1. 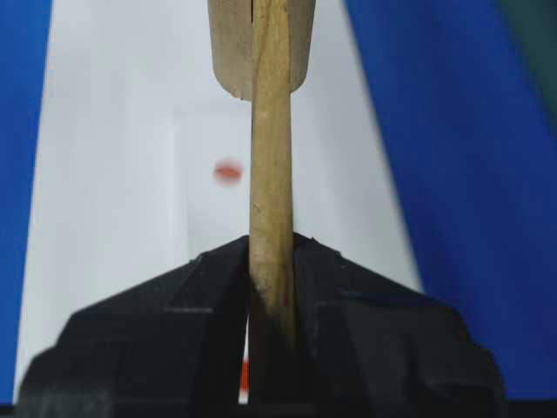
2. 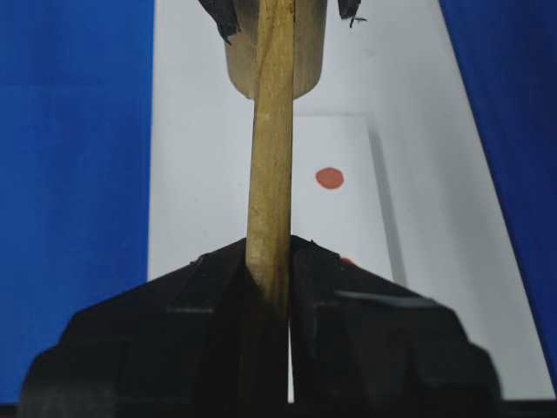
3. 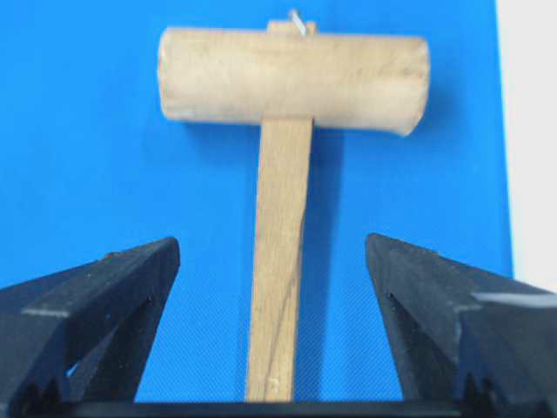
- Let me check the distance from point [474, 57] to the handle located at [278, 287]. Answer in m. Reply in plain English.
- approx 0.152 meters
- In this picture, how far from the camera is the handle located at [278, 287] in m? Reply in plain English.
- Approximately 0.228 meters.
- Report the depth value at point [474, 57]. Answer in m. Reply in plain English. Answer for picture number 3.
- Roughly 0.277 meters from the viewpoint.
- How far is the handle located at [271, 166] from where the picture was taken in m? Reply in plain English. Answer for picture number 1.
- The depth is 0.136 meters.
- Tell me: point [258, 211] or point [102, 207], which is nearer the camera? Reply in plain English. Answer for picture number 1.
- Point [258, 211] is nearer the lens.
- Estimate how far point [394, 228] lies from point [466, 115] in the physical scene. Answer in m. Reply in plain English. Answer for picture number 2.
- Best guess: 0.107 meters.
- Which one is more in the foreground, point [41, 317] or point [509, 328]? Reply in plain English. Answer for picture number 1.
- Point [41, 317] is the nearer one.
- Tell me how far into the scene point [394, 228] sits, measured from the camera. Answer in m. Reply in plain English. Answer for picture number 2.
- It's 0.352 meters away.
